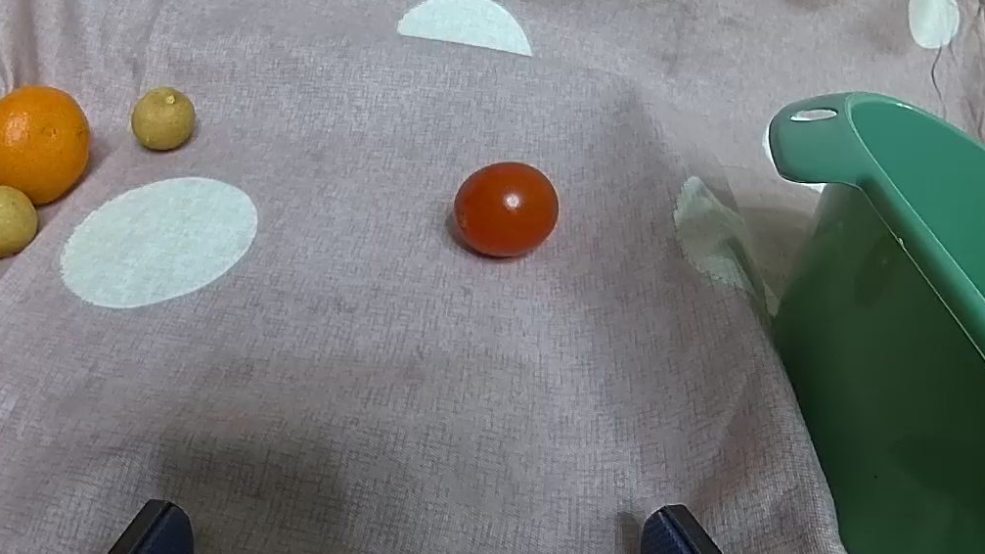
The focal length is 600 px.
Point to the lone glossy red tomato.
[505, 210]

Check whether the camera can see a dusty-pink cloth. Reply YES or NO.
YES

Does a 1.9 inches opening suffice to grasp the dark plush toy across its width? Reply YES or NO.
I can't tell, because I don't see any dark plush toy.

